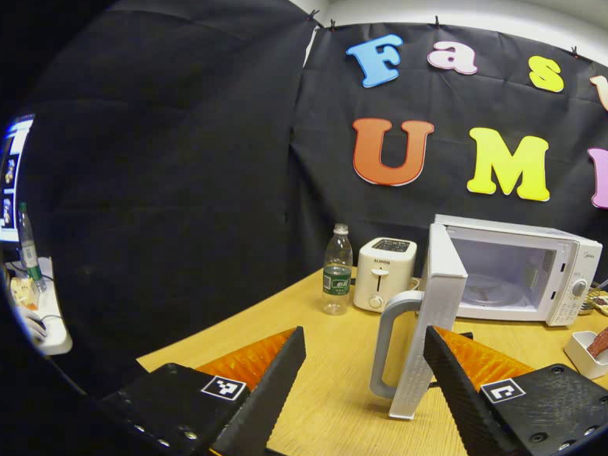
Prompt: I want the one farther from the camera, the microwave door at (441, 289) or the spot at pixel (373, 328).
Response: the spot at pixel (373, 328)

Prompt: Which one's nearer, the spot at pixel (326, 380) or the white toaster at (384, 273)?
Response: the spot at pixel (326, 380)

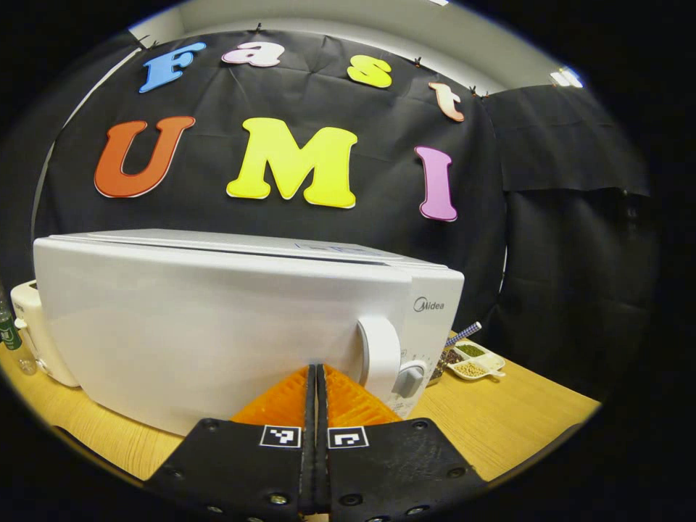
Prompt: I want the one farther from the camera, the round knob at (409, 379) or the curved white handle at (381, 354).
Response: the round knob

Prompt: Which one's nearer, the spot at pixel (457, 301) or the spot at pixel (184, 310)?
Response: the spot at pixel (184, 310)

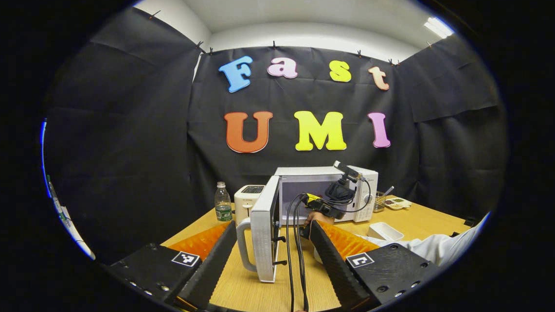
Prompt: I want the one farther from the camera, the spot at pixel (159, 134) or the open door at (266, 230).
Response: the spot at pixel (159, 134)

Prompt: Which one's nearer, the spot at pixel (273, 121) or the spot at pixel (389, 214)?
Response: the spot at pixel (389, 214)

